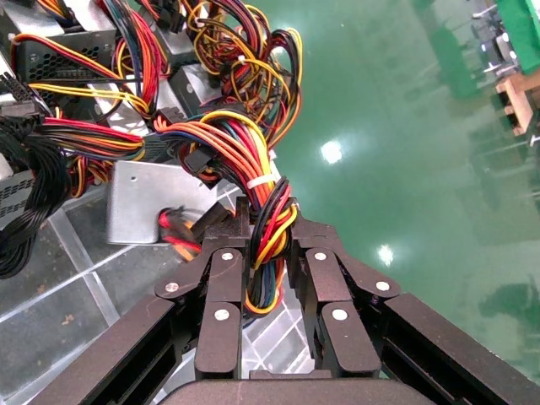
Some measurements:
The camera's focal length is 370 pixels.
Input: What's the camera's distance to the spot at (16, 278)?
Output: 35.4 cm
Input: Say the depth of the spot at (337, 298).
Output: 9.6 cm
Input: Distance of the spot at (102, 74) from the lens?
Output: 29.4 cm
Input: Tell me how far it is between the spot at (16, 278) and the spot at (102, 74).
Output: 22.7 cm
Input: From where this photo was taken, how far away is the spot at (153, 85)?
Output: 31.7 cm
